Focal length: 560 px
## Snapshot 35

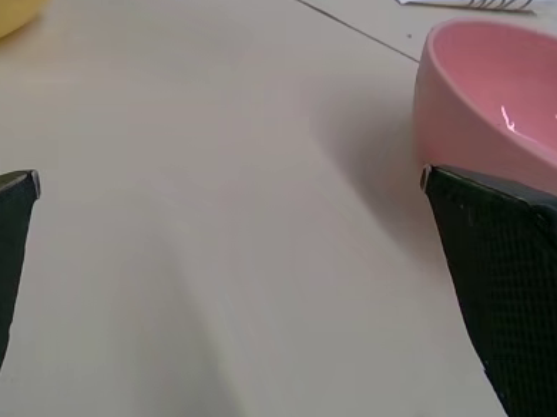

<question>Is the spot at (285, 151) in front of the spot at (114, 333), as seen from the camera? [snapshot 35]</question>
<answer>no</answer>
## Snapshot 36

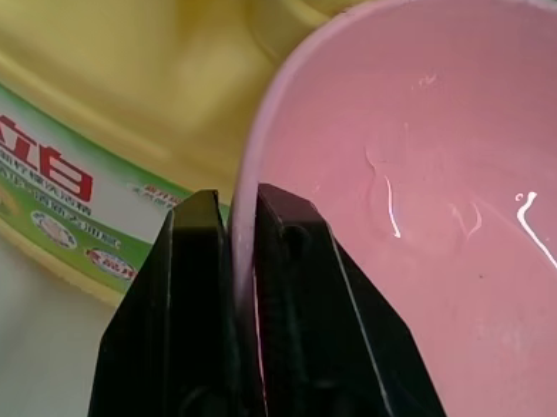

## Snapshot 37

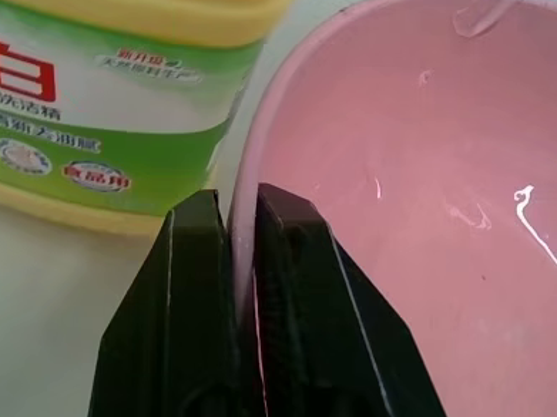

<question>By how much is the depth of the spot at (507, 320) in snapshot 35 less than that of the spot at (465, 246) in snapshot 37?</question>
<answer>7.3 cm</answer>
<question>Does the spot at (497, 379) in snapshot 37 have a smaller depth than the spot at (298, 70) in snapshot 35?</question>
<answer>yes</answer>
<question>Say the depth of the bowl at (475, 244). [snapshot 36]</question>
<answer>15.4 cm</answer>
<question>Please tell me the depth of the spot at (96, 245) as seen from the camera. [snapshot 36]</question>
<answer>17.4 cm</answer>
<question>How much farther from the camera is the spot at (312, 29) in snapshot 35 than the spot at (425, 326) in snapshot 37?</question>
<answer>20.5 cm</answer>
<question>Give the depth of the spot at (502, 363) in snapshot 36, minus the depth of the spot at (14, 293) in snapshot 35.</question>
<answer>6.3 cm</answer>
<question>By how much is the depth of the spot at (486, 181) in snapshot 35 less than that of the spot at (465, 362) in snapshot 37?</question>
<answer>5.5 cm</answer>
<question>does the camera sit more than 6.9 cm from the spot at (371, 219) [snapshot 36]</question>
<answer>yes</answer>
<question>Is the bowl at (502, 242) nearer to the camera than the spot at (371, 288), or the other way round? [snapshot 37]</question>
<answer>the spot at (371, 288)</answer>
